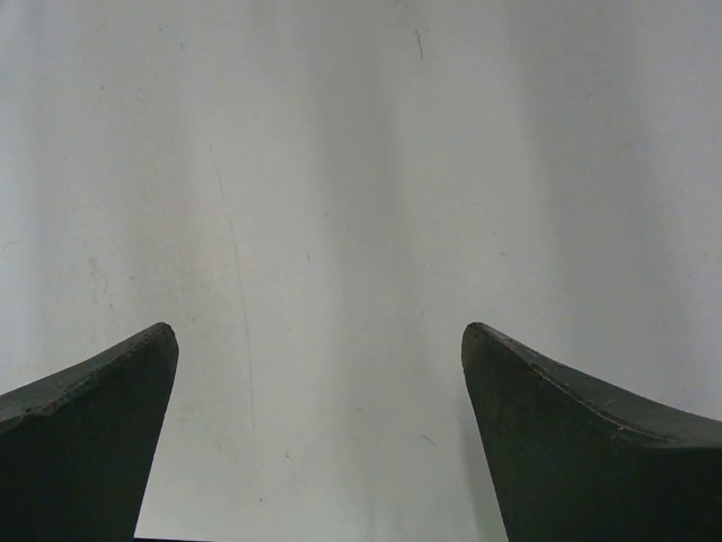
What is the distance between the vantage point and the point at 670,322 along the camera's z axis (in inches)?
12.95

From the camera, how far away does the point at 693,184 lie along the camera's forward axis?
333 mm

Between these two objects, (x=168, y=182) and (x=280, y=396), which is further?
(x=168, y=182)

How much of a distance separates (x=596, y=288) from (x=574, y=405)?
0.286 meters

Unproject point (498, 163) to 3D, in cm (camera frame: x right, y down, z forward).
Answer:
(10.0, -8.0, 36.9)

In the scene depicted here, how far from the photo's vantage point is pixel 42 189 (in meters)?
0.506

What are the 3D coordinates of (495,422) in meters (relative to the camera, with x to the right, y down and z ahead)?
(0.034, 0.038, 0.125)

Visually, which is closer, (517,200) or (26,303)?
(517,200)

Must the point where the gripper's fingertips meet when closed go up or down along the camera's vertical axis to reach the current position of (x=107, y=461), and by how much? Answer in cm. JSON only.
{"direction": "down", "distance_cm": 2.2}

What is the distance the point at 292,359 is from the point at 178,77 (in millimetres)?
299

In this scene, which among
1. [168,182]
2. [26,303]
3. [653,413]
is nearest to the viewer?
[653,413]

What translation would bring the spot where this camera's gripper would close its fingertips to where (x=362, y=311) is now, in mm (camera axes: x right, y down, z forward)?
(14, 14, 240)

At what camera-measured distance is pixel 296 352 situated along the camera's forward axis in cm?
40.2

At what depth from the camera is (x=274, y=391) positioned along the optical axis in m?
0.404

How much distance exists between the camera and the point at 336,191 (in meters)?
0.404

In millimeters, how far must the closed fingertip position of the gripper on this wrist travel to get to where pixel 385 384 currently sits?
242

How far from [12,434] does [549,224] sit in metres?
0.346

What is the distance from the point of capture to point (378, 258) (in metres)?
0.389

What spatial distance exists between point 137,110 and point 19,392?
0.464 metres

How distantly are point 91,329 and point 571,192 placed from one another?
1.473 ft

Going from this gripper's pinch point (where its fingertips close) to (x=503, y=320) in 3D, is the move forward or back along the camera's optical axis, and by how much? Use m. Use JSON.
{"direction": "forward", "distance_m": 0.209}

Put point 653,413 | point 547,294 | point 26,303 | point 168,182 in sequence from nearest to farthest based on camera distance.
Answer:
1. point 653,413
2. point 547,294
3. point 168,182
4. point 26,303

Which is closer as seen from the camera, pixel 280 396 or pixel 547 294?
pixel 547 294

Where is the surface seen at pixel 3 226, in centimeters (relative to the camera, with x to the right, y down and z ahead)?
(-40.9, -5.1, 51.9)

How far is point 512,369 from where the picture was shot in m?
0.111

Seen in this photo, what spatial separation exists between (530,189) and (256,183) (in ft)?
0.741

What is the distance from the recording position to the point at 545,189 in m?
0.358
